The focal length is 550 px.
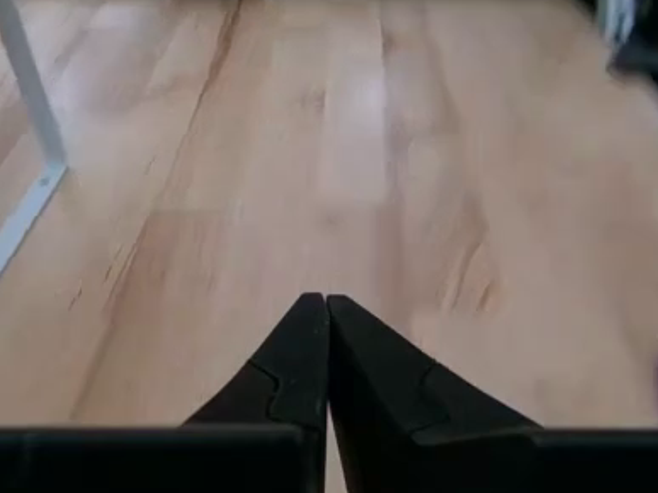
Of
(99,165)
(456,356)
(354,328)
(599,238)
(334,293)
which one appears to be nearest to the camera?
(354,328)

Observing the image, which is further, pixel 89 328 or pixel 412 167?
pixel 412 167

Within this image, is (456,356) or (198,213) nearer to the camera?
(456,356)

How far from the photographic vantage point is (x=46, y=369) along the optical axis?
0.23 metres

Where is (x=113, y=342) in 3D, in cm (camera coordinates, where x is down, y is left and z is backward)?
(4.3, 9.6, -23.8)

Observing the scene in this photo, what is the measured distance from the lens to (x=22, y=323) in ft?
0.80

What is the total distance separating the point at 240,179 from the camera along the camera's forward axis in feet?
1.08

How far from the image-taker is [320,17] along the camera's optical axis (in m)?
0.51

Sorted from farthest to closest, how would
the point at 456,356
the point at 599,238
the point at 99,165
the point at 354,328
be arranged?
1. the point at 99,165
2. the point at 599,238
3. the point at 456,356
4. the point at 354,328

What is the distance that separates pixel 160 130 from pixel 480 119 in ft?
0.72

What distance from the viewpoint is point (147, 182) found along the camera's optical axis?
323 millimetres

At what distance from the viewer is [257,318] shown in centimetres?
25.2

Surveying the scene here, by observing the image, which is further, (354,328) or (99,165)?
(99,165)

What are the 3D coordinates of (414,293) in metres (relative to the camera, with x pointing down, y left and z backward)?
(0.022, -0.040, -0.267)

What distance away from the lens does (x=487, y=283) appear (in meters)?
0.28

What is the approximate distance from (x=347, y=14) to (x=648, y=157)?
0.964 feet

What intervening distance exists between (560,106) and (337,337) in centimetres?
37.2

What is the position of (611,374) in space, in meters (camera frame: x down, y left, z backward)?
(0.053, -0.115, -0.239)

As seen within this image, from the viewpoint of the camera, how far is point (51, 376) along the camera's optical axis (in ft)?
0.74

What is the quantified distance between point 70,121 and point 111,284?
17.0 cm

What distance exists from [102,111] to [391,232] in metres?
0.23

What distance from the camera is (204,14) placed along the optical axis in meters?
0.52

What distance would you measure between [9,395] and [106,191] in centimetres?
13.7
